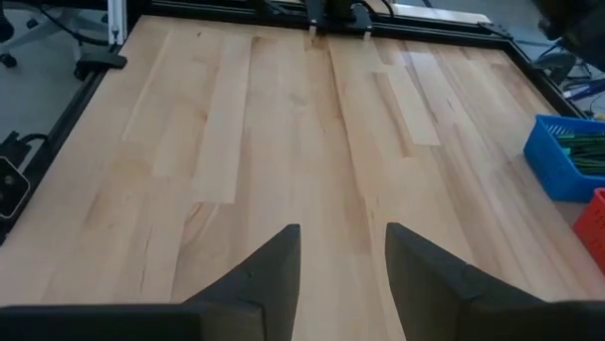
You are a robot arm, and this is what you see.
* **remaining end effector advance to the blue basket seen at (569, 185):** 260 mm
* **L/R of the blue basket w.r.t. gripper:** right
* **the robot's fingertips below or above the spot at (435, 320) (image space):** above
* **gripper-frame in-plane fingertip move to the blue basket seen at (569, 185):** 291 mm to the right / 82 mm down
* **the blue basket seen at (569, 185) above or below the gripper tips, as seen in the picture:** above
